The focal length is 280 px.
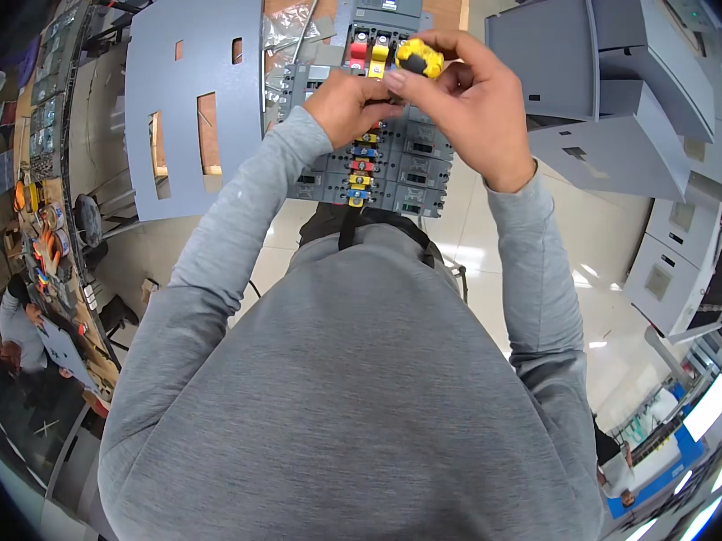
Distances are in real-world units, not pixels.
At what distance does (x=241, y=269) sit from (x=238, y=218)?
0.190 ft

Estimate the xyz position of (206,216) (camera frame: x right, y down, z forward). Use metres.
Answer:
(-0.164, -0.056, 0.259)

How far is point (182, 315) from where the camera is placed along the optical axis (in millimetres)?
216

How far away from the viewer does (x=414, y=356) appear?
0.713ft

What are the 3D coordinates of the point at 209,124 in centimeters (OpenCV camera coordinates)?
(-32.5, -30.5, 46.7)

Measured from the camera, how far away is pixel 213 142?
1.598 feet

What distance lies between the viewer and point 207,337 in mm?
223

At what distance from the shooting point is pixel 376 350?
0.216 metres

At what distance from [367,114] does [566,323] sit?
304 millimetres

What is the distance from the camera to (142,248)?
1.158m

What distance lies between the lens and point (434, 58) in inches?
5.91

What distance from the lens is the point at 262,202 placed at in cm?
26.2

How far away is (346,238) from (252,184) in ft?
0.699

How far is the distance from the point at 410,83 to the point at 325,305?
20.0cm

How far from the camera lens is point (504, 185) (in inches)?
7.31

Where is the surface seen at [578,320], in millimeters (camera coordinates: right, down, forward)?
(229, 55, 225)

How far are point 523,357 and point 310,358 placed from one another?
0.228m
